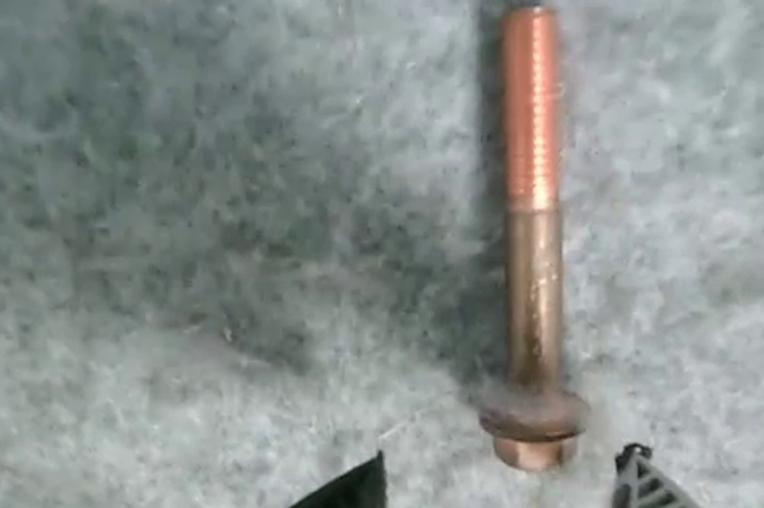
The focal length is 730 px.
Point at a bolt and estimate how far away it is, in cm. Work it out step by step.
Pixel: (534, 232)
Edges: (534, 7), (534, 469)
Size in pixels = 469 - 7 = 462 px
Real size ≈ 7.5 cm
Distance from the camera = focal length × real size / size in pixels = 730 × 7.5 / 462 = 11.9 cm
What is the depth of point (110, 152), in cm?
12.5
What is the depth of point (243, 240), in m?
0.130
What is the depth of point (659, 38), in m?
0.112
